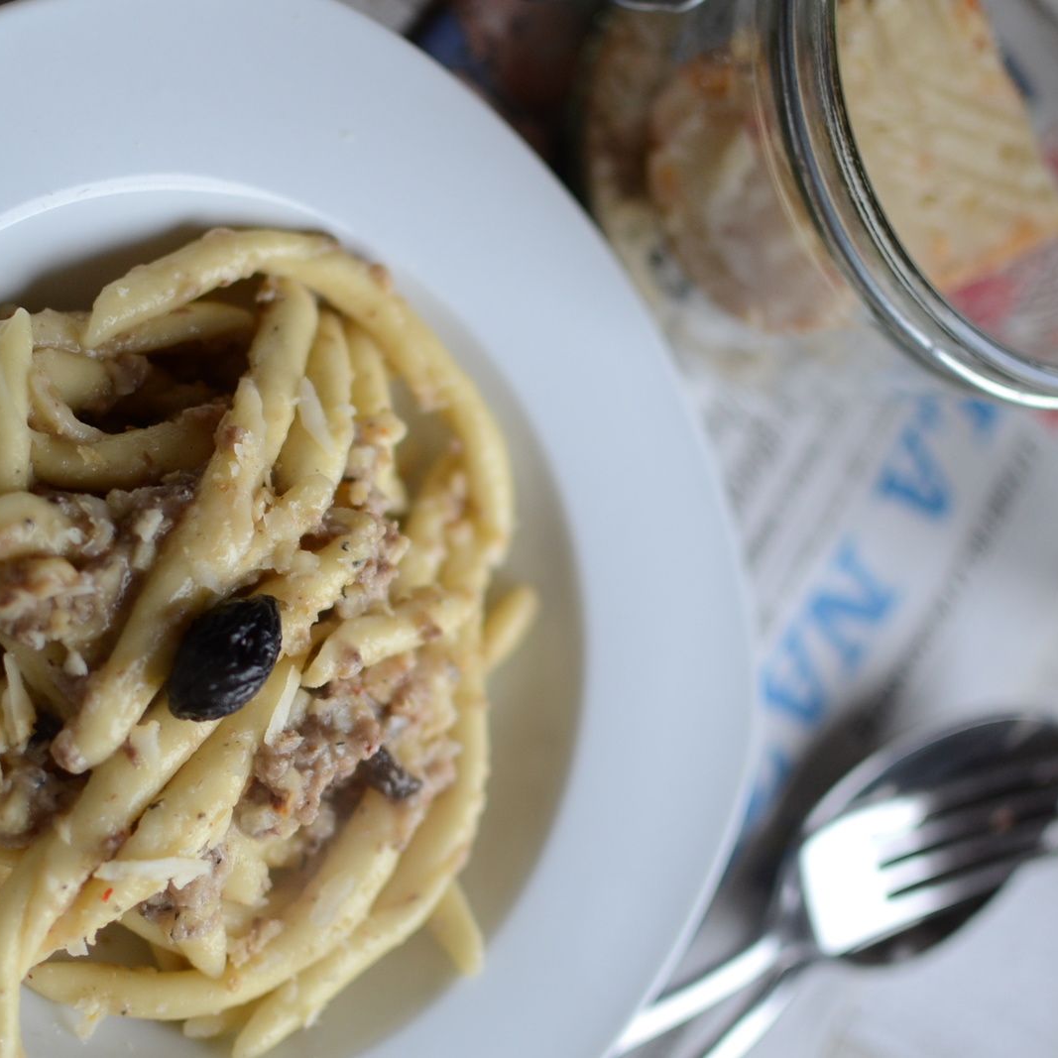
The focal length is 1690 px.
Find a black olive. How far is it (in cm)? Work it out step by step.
Pixel: (224, 658)
Endpoints: (176, 717), (274, 598)
Apparent span = √((274 - 176)² + (717 - 598)²) = 154 px
Physical span ≈ 2.1 cm
Depth = focal length · physical span / apparent span = 1690 · 2.1 / 154 = 23.0 cm
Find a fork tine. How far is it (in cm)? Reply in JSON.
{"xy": [988, 875], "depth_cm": 37.1}
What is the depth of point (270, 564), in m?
0.24
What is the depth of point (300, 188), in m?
0.26
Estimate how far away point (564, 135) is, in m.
0.33
